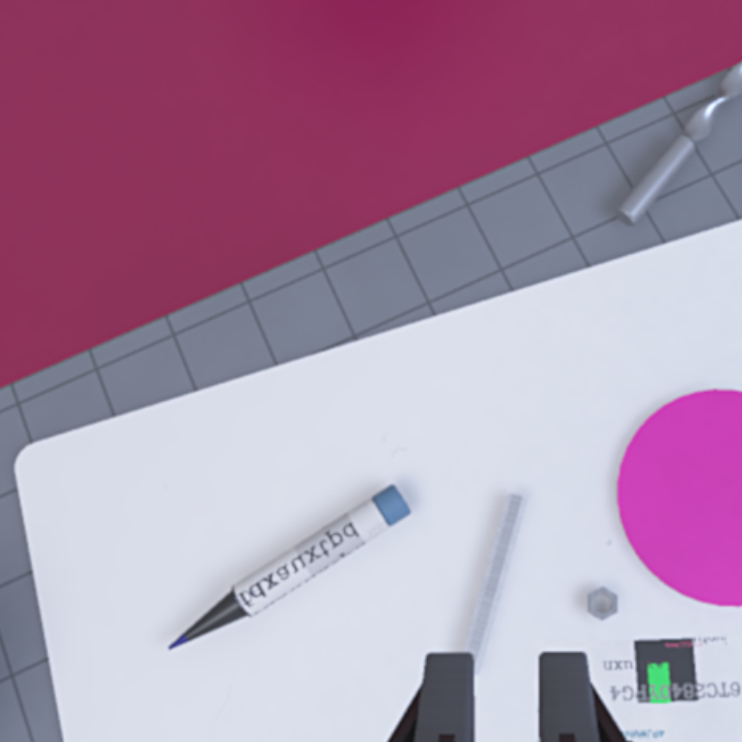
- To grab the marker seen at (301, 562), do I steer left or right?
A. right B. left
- B
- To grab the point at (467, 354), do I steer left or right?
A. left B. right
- A
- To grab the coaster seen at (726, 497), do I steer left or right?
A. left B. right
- B
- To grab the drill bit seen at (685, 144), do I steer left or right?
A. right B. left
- A
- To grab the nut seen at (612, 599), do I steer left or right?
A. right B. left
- A
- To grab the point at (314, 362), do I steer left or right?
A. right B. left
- B
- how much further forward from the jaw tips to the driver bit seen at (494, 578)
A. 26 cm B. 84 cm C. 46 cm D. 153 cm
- A
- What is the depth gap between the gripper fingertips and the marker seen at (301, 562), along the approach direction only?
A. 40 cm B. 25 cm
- B
